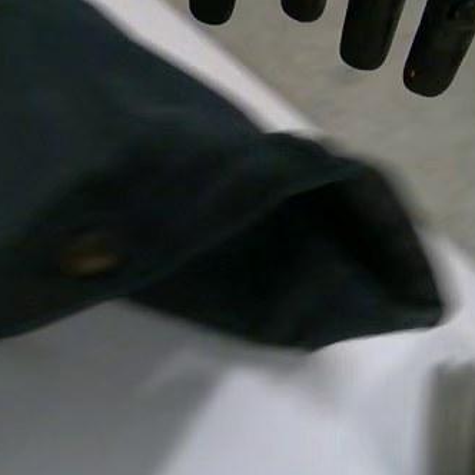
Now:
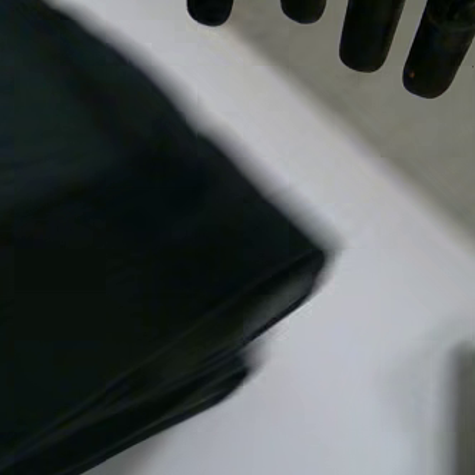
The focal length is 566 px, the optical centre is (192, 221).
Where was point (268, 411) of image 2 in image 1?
[223, 444]
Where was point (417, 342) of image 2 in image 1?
[395, 362]
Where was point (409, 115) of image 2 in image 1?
[393, 123]
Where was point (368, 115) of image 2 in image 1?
[351, 123]
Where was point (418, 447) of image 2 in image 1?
out of view
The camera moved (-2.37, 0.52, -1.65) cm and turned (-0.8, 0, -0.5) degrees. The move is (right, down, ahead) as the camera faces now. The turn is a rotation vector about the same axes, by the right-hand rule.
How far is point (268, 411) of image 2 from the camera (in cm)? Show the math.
In image 1: (223, 444)
Lens distortion: small
With the camera's turn undone = (223, 444) rotated by (0.8, 0, 0.5) degrees = (221, 435)
Disparity in x = 221 − 268 = -47 px
Pixels from centre = 221 − 192 = 29 px
Depth = (focal length × move right − pixels from centre × move ahead) / disparity = (566 × (-2.37) − 29 × (-1.65)) / (-47) = (-1341.42 − (-47.85)) / (-47) = -1293.57 / (-47) = 27.5 cm
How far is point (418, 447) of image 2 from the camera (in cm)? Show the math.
In image 1: out of view, so can't triangulate
Depth by eye ≈ 31.9 cm
